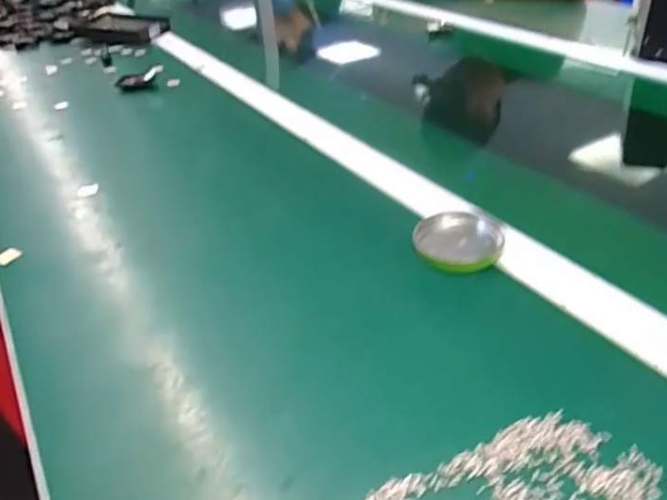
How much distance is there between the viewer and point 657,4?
69.8 centimetres

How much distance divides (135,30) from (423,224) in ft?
2.385

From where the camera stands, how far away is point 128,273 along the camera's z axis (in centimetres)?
69.9

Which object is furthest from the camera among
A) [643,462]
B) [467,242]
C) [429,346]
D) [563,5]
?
[563,5]

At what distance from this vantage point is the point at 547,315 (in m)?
0.392

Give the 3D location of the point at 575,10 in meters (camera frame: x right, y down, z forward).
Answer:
(0.482, -0.476, 1.097)

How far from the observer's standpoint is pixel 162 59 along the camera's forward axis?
89.3cm

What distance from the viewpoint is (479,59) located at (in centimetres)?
129.1

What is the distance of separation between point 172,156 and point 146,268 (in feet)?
0.428

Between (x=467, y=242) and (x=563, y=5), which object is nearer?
(x=467, y=242)

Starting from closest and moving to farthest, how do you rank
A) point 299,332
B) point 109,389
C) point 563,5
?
point 299,332
point 109,389
point 563,5

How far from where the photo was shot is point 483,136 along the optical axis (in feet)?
5.261

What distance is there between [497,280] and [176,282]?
37.3 cm

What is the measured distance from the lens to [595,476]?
274 millimetres

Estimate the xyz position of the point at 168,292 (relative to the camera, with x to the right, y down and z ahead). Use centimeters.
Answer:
(-18.2, 4.6, 66.9)

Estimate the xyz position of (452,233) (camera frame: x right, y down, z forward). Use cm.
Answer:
(9.2, -1.3, 44.5)

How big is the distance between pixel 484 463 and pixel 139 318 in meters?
0.519

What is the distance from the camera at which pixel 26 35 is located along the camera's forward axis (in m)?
1.040

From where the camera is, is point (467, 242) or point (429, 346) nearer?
point (467, 242)

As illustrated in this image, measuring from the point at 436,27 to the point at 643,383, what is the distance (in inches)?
30.75

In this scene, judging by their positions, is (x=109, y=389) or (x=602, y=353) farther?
(x=109, y=389)

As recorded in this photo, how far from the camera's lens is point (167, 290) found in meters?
0.672

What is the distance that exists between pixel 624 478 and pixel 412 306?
11.80 inches
